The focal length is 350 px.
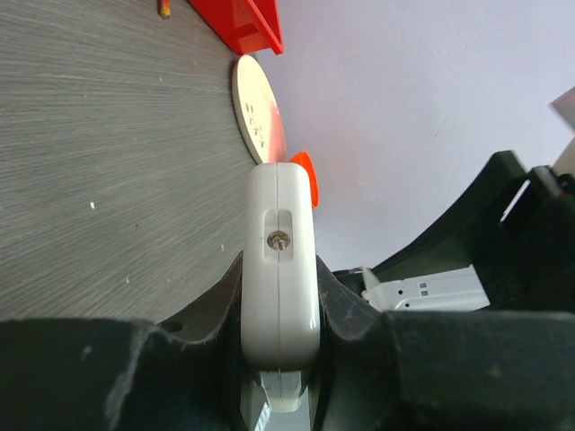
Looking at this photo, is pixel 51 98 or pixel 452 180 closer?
pixel 51 98

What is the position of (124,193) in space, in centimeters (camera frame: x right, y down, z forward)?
(-13.1, -1.9, 28.1)

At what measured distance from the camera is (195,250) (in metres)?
0.362

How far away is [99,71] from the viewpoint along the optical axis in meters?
0.279

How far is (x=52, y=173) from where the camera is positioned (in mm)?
223

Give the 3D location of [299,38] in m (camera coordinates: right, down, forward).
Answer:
(0.023, -0.358, 0.700)

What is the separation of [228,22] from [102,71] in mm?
263

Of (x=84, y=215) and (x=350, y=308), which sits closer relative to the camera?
(x=350, y=308)

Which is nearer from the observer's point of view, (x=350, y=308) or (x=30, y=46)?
(x=350, y=308)

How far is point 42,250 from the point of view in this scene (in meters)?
0.208

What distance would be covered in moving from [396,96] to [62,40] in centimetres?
58.8

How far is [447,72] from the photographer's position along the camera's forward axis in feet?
2.156

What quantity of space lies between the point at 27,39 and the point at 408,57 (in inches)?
24.50

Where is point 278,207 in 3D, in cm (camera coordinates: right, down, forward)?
(-0.2, -0.2, 8.5)

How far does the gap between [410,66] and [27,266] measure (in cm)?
68.3

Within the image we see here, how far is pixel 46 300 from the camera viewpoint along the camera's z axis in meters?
0.204

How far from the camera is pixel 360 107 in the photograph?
0.710 meters

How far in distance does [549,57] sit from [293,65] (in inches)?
18.20

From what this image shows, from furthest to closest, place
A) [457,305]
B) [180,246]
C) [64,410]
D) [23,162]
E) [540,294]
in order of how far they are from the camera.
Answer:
1. [457,305]
2. [180,246]
3. [23,162]
4. [540,294]
5. [64,410]

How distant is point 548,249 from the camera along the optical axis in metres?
0.179

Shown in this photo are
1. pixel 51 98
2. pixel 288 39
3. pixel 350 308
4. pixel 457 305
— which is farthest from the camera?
pixel 288 39

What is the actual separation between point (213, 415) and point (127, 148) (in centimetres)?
27.8

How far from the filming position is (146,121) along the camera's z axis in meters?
0.326
